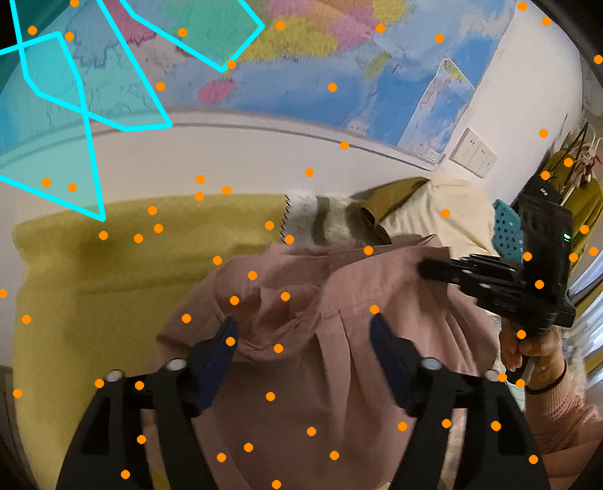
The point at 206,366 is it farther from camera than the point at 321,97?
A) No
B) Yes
A) No
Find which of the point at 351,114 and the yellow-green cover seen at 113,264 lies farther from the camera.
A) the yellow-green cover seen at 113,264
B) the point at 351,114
B) the point at 351,114
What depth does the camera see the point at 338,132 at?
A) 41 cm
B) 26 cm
B) 26 cm
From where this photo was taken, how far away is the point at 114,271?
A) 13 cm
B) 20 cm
B) 20 cm
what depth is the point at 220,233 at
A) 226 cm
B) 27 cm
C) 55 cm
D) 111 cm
B) 27 cm
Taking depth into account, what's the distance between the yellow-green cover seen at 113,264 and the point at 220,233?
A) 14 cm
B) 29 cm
A) 14 cm
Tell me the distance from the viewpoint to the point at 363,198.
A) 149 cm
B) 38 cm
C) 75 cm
B) 38 cm
